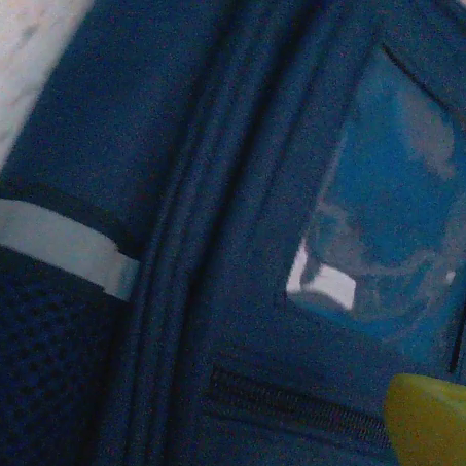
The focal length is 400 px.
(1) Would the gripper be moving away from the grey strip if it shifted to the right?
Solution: yep
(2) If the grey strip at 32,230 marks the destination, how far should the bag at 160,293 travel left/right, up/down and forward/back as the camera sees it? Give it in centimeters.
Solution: left 2.9 / up 1.7 / back 1.9
